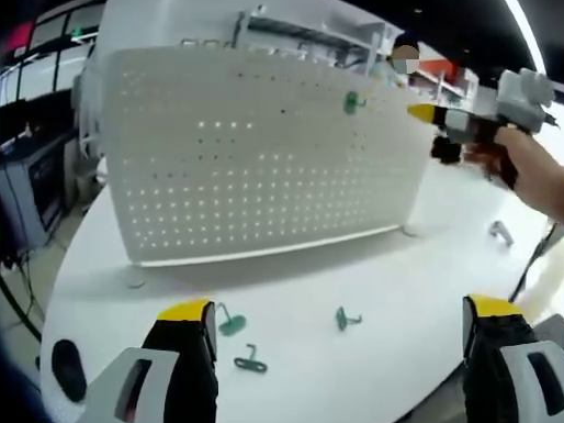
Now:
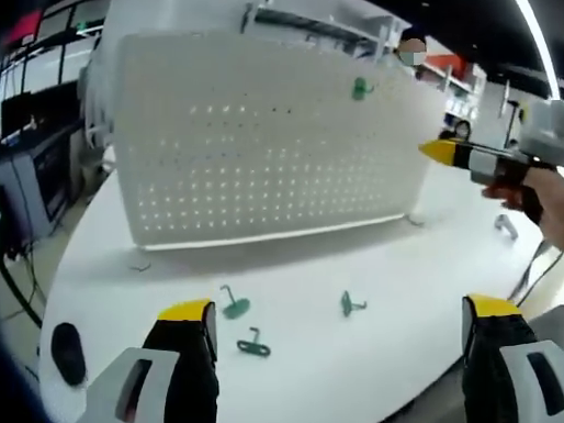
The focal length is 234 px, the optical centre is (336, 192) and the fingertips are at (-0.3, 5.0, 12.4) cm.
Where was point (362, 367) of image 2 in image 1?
[359, 380]
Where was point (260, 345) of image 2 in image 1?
[257, 362]
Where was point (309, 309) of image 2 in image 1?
[305, 324]
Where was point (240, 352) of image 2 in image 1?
[237, 368]
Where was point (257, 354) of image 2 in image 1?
[254, 370]
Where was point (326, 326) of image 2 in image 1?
[322, 341]
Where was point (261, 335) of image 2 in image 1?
[257, 352]
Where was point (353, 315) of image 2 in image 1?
[349, 330]
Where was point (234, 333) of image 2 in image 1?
[230, 350]
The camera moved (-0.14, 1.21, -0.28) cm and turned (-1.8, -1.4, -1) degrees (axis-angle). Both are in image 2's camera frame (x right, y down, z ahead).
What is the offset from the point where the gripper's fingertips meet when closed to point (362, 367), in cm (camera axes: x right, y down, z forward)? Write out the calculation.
Same point in image 1: (359, 380)
Lens distortion: too large to triangulate
Estimated depth ≈ 24.5 cm
Right of the camera ≈ 3.5 cm
Down from the camera ≈ 23.1 cm
From the fingertips = (right, down, depth) - fingertips = (3.5, 23.1, 24.5) - (-0.3, 5.0, 12.4) = (3.8, 18.1, 12.1) cm
If I closed now, would that point be between the fingertips? no
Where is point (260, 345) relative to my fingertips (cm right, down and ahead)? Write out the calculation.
Same point in image 1: (257, 362)
Lens distortion: too large to triangulate
Estimated depth ≈ 23.2 cm
Right of the camera ≈ -9.3 cm
Down from the camera ≈ 18.7 cm
From the fingertips = (right, down, depth) - fingertips = (-9.3, 18.7, 23.2) - (-0.3, 5.0, 12.4) = (-9.0, 13.7, 10.8) cm
If I closed now, would that point be between the fingertips? no
